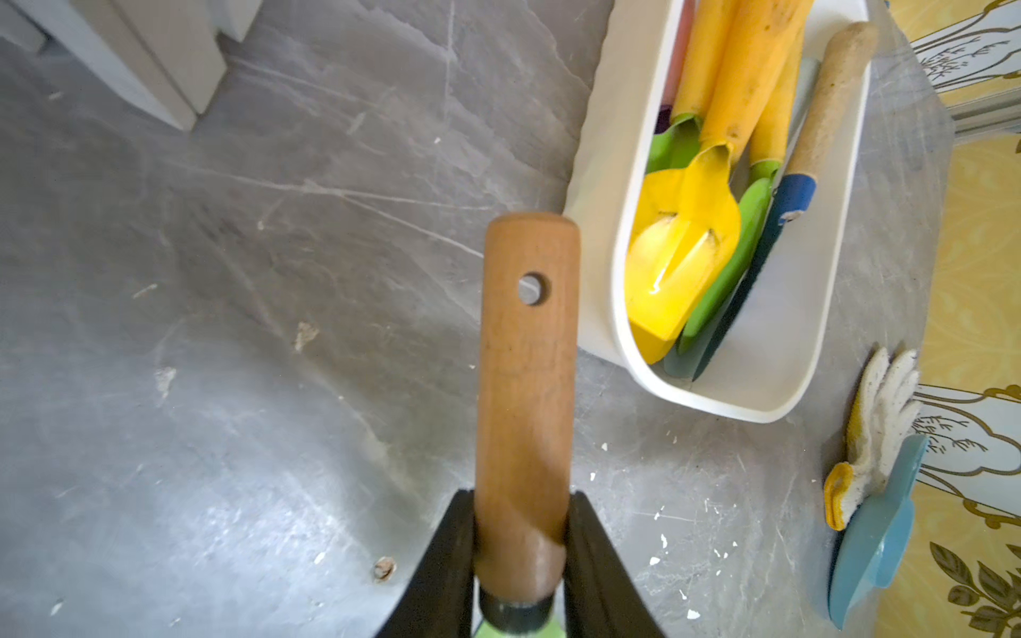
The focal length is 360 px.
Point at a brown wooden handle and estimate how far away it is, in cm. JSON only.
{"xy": [533, 242], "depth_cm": 7.4}
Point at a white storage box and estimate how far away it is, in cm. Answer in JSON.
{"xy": [753, 382], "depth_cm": 21.0}
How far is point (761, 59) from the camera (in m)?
0.14
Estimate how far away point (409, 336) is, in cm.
16.0
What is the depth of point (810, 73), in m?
0.22
